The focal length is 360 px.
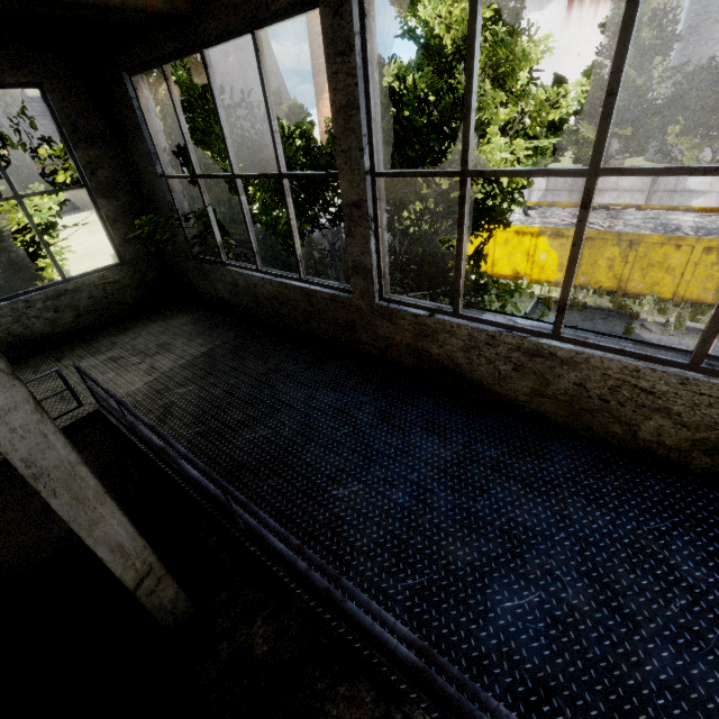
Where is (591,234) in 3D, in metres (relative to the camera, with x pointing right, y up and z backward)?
(9.29, 5.02, -14.40)

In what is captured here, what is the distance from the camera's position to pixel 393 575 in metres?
2.53

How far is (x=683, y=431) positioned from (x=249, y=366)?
15.1 ft

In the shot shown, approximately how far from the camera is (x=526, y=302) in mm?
15398

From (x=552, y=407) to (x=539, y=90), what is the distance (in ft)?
31.3

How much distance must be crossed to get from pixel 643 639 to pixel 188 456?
10.4ft

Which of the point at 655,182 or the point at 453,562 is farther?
the point at 655,182

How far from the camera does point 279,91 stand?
20516 millimetres

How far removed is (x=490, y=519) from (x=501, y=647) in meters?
0.83

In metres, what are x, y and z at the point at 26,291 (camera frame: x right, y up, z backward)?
(-5.20, 1.06, -5.61)

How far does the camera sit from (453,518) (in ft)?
9.31

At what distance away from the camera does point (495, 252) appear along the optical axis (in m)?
17.1

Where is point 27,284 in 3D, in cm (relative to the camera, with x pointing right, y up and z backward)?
(-889, 200, -962)

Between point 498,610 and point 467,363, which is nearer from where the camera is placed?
point 498,610

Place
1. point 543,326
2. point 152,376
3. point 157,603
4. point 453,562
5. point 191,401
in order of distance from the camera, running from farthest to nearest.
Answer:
point 157,603
point 152,376
point 191,401
point 543,326
point 453,562

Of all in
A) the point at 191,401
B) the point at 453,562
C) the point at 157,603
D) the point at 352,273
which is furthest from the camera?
the point at 157,603

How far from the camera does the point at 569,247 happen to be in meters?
15.2

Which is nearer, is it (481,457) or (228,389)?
(481,457)

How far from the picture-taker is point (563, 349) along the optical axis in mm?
3062

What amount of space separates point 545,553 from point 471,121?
3.22 metres

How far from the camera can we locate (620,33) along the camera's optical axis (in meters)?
2.04

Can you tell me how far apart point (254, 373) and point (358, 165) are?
2.84 metres

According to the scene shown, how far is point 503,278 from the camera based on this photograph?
57.8 feet
